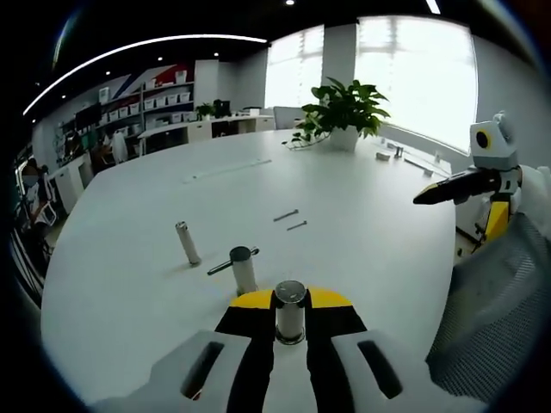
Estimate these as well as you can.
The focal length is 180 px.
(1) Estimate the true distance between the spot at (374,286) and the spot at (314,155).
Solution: Roughly 57.4 centimetres.
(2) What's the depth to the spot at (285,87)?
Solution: It's roughly 321.5 centimetres from the lens.
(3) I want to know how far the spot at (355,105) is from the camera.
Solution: 67.6 centimetres or so.
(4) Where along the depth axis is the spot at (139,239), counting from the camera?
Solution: The camera is 23.2 centimetres from the spot at (139,239).
